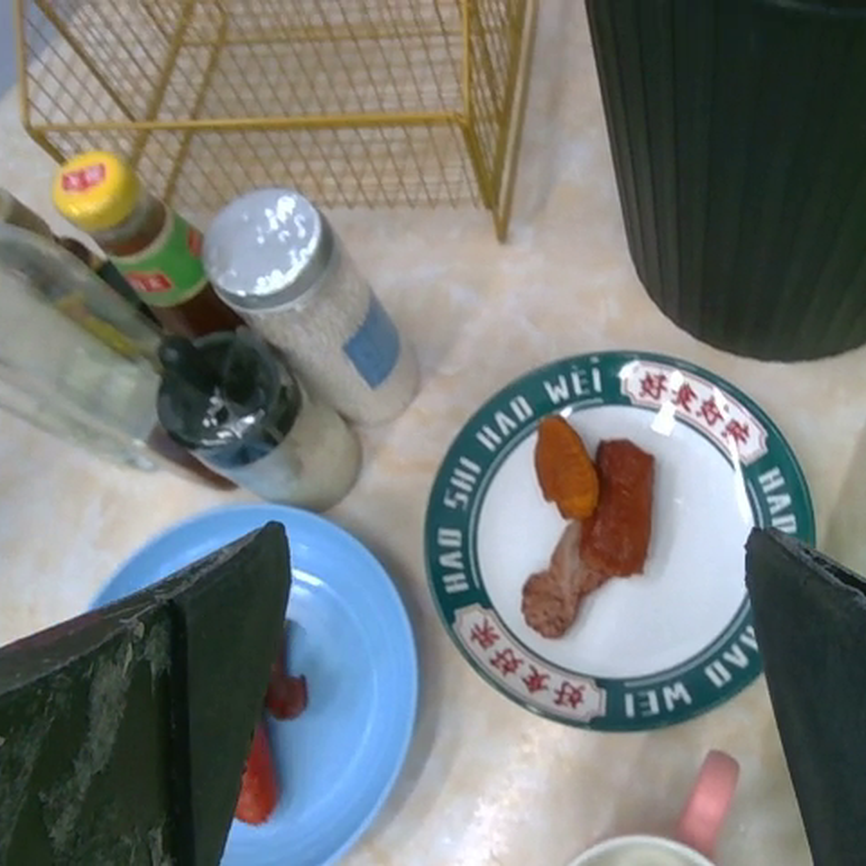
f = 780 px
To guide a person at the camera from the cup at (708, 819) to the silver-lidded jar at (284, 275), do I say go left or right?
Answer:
Left
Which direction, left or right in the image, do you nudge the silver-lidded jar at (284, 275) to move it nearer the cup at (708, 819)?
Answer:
Right
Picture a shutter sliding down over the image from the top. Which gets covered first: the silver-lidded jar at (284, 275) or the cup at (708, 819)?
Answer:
The silver-lidded jar
